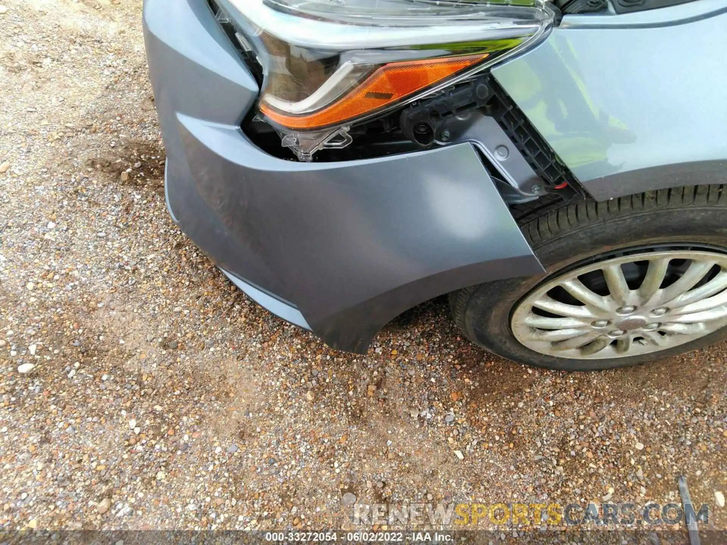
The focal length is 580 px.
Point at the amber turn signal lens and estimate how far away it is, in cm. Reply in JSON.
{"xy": [378, 90], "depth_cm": 74.6}
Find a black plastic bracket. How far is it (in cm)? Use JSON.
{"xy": [443, 112], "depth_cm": 74.6}
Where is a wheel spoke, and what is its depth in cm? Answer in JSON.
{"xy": [563, 309], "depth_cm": 95.9}
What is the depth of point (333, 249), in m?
0.844
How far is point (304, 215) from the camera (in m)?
0.833
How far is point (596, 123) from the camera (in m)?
0.720
